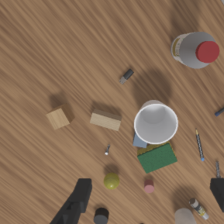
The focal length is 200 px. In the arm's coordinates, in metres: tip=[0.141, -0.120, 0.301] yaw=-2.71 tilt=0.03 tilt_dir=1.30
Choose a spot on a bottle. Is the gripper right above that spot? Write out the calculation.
Bottle: at (192, 50)
Spot straight below the gripper: (141, 81)
Offset right in the image: about 0.075 m
Offset up in the image: about 0.072 m
Image right, in the arm's axes = (cos(yaw), sin(yaw)) = (cos(-2.71), sin(-2.71)) = (-0.908, -0.418)
Image up, in the arm's axes = (-sin(yaw), cos(yaw)) = (0.418, -0.908)
Move = offset right * image right + offset up * image up = 0.075 * (-0.908, -0.418) + 0.072 * (0.418, -0.908) = (-0.038, -0.097) m
New position = tip + move = (0.141, -0.120) + (-0.038, -0.097) = (0.103, -0.217) m
Distance to move = sqrt((-0.038)^2 + (-0.097)^2) = 0.104 m
Lined up (within 0.02 m)? 0.104 >= 0.02, so no
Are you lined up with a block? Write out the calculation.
Block: at (105, 119)
Spot straight below the gripper: (141, 81)
Offset right in the image: about -0.083 m
Offset up in the image: about -0.085 m
Image right, in the arm's axes = (cos(yaw), sin(yaw)) = (cos(-2.71), sin(-2.71)) = (-0.908, -0.418)
Image up, in the arm's axes = (-sin(yaw), cos(yaw)) = (0.418, -0.908)
Move = offset right * image right + offset up * image up = -0.083 * (-0.908, -0.418) + (-0.085) * (0.418, -0.908) = (0.040, 0.112) m
New position = tip + move = (0.141, -0.120) + (0.040, 0.112) = (0.181, -0.008) m
Distance to move = sqrt(0.040^2 + 0.112^2) = 0.119 m
Lined up (within 0.02 m)? 0.119 >= 0.02, so no
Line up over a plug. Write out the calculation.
Plug: at (126, 76)
Spot straight below the gripper: (141, 81)
Offset right in the image: about -0.034 m
Offset up in the image: about 0.012 m
Image right, in the arm's axes = (cos(yaw), sin(yaw)) = (cos(-2.71), sin(-2.71)) = (-0.908, -0.418)
Image up, in the arm's axes = (-sin(yaw), cos(yaw)) = (0.418, -0.908)
Move = offset right * image right + offset up * image up = -0.034 * (-0.908, -0.418) + 0.012 * (0.418, -0.908) = (0.036, 0.003) m
New position = tip + move = (0.141, -0.120) + (0.036, 0.003) = (0.177, -0.117) m
Distance to move = sqrt(0.036^2 + 0.003^2) = 0.036 m
Already lined up (within 0.02 m)? 0.036 >= 0.02, so no
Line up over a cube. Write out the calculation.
Cube: at (138, 141)
Spot straight below the gripper: (141, 81)
Offset right in the image: about -0.008 m
Offset up in the image: about -0.139 m
Image right, in the arm's axes = (cos(yaw), sin(yaw)) = (cos(-2.71), sin(-2.71)) = (-0.908, -0.418)
Image up, in the arm's axes = (-sin(yaw), cos(yaw)) = (0.418, -0.908)
Move = offset right * image right + offset up * image up = -0.008 * (-0.908, -0.418) + (-0.139) * (0.418, -0.908) = (-0.051, 0.130) m
New position = tip + move = (0.141, -0.120) + (-0.051, 0.130) = (0.090, 0.010) m
Distance to move = sqrt((-0.051)^2 + 0.130^2) = 0.140 m
Already lined up (within 0.02 m)? 0.140 >= 0.02, so no
